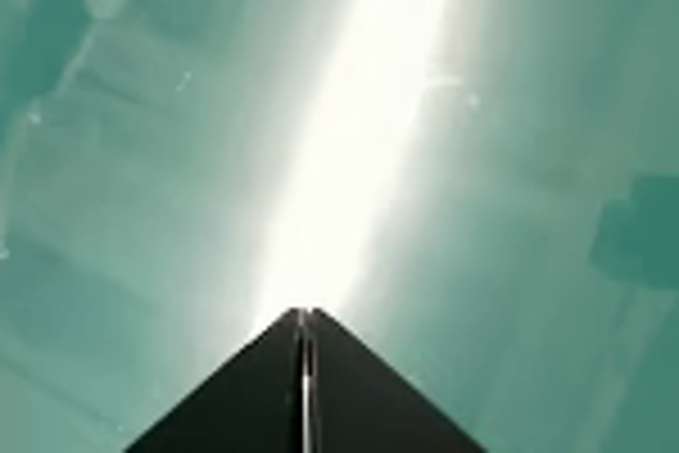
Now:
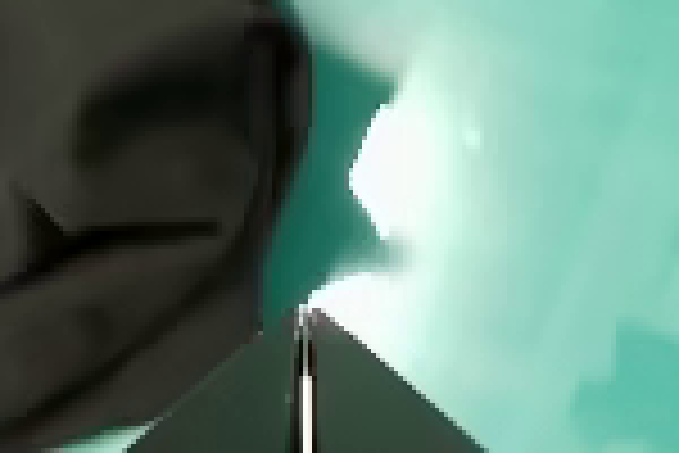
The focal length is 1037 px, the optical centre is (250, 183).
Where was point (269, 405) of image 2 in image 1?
on the gripper
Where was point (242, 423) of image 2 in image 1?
on the gripper
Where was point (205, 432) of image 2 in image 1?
on the gripper
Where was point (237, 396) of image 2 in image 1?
on the gripper
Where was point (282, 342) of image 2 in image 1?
on the gripper
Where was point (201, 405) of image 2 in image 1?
on the gripper
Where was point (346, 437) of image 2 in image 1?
on the gripper
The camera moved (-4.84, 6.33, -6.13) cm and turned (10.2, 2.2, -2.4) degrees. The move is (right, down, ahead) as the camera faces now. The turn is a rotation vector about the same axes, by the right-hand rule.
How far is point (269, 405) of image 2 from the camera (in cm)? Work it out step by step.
Match in image 1: it moves with the camera, so can't triangulate
Depth by eye ≈ 15.7 cm
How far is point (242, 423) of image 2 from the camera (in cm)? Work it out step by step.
Match in image 1: it moves with the camera, so can't triangulate
Depth by eye ≈ 14.9 cm
